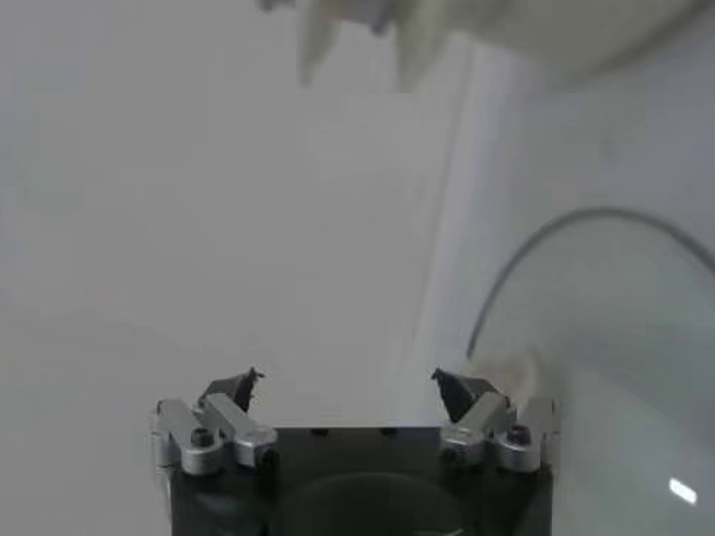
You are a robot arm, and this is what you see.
[request] Depth estimate for point <284, 41>, please.
[reply] about 53.3 cm
[request] closest to cam between point <704, 341> and point <238, 252>?
[reply] point <704, 341>
[request] So how far away from us is point <313, 319> in this picture?
[reply] about 60.1 cm
[request] which is nearer, point <473, 261> or point <338, 76>
[reply] point <473, 261>
[request] Let me know the depth of point <58, 356>.
[reply] about 55.3 cm
